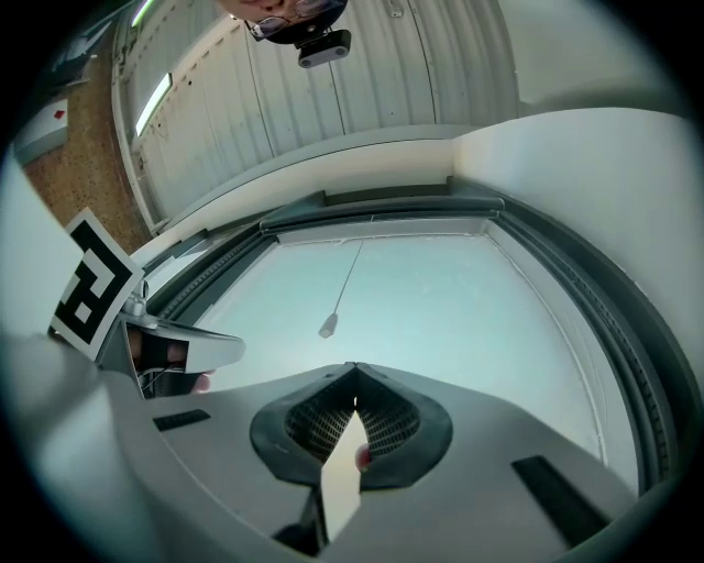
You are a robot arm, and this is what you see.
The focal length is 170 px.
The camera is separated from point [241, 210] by 54.4 inches.
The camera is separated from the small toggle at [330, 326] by 10.6 inches.
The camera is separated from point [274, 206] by 50.9 inches.
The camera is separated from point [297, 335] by 10.3 inches.
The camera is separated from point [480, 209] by 14.9 inches.
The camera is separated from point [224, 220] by 58.9 inches.
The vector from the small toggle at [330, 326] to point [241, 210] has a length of 68.5 inches.
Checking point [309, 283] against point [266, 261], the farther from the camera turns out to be point [266, 261].
